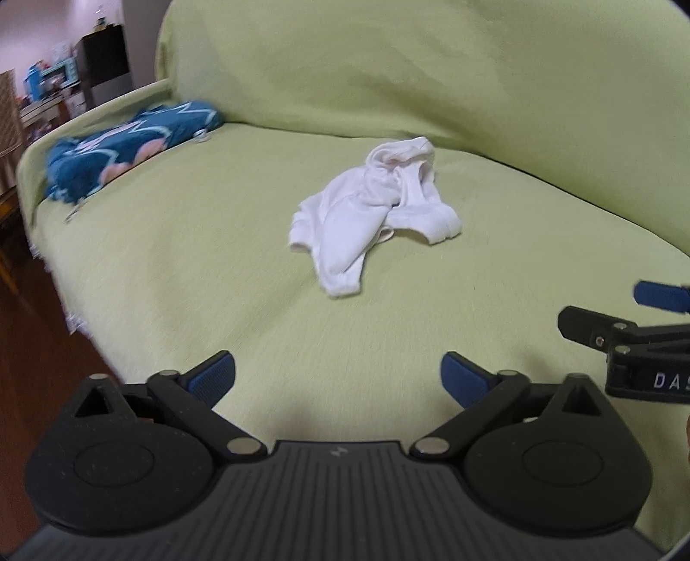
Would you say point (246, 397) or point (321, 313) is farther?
point (321, 313)

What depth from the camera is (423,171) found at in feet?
1.409

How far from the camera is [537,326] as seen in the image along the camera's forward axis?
0.255 meters

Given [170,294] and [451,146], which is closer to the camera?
[170,294]

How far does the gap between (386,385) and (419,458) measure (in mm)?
180

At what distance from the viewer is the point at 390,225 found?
0.357 metres

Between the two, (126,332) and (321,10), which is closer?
(126,332)

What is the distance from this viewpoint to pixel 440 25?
15.27 inches

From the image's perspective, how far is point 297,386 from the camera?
238mm

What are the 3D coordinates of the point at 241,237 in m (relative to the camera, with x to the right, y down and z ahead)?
(-0.120, -0.050, 0.375)

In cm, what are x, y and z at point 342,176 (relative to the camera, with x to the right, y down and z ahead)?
(0.2, -14.3, 43.5)

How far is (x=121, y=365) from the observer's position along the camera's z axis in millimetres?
288

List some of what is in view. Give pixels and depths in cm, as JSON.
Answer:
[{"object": "crumpled white garment", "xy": [371, 216], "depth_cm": 35.5}, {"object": "light green sofa seat", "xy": [193, 267], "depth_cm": 34.0}, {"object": "blue patterned blanket", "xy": [125, 148], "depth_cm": 54.6}]

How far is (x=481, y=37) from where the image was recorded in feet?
1.201

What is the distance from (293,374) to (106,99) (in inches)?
82.23

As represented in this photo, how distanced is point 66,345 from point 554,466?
117.3cm

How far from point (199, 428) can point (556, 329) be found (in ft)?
0.977

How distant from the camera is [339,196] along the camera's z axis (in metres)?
0.396
